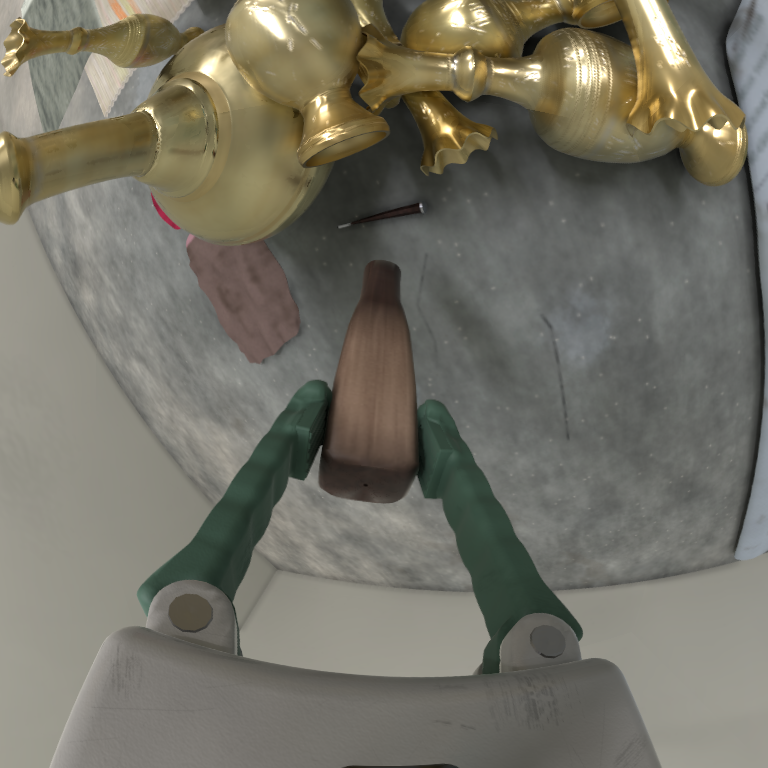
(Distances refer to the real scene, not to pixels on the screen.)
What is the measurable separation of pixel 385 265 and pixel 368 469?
19.2cm

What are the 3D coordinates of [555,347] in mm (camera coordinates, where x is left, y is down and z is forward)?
(-206, -44, 406)

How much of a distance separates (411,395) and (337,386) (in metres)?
0.035

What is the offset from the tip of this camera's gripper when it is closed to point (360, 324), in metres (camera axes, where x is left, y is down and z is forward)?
(0.007, -0.053, 0.034)

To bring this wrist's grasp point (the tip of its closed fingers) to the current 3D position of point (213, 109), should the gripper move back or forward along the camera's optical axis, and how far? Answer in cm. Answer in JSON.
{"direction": "forward", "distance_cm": 2.8}

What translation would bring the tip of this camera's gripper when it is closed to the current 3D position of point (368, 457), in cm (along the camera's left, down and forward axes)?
(0.0, 1.0, -3.4)

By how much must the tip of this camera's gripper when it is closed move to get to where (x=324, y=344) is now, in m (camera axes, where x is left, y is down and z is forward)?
(0.080, -0.076, 0.352)

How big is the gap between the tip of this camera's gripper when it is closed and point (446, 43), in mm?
290

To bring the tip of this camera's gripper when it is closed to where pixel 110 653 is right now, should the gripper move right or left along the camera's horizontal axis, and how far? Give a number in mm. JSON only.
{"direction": "left", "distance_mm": 36}

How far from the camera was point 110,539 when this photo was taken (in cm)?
74.6

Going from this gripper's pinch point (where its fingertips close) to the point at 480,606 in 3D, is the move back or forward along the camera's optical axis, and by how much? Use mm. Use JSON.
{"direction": "back", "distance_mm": 82}

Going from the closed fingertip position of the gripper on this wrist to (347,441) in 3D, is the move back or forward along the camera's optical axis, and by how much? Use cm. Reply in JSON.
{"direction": "back", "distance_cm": 3.1}

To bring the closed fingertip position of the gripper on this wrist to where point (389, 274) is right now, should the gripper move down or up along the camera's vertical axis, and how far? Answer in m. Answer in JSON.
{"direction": "up", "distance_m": 0.103}

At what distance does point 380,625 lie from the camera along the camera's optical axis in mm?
833

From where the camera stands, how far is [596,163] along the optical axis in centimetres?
27.7

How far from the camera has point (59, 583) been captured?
0.577 metres

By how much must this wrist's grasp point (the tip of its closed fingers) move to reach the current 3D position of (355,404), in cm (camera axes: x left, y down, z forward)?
(0.6, -0.9, -1.5)

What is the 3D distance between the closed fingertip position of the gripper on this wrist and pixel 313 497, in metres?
0.668

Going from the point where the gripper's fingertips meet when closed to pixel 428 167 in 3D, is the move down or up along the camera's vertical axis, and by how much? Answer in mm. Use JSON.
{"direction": "up", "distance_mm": 191}
